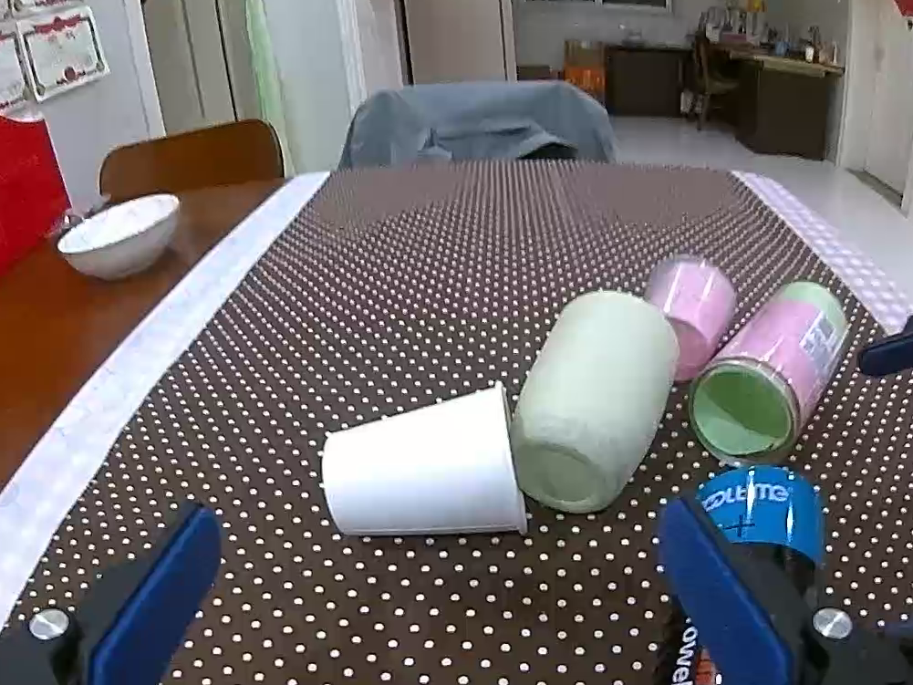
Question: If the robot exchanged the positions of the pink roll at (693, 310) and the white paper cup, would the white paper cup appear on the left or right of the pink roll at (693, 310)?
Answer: right

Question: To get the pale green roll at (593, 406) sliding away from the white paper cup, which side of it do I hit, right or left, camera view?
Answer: left

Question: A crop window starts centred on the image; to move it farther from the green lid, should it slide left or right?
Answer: left

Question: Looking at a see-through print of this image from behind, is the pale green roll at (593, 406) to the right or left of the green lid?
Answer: right

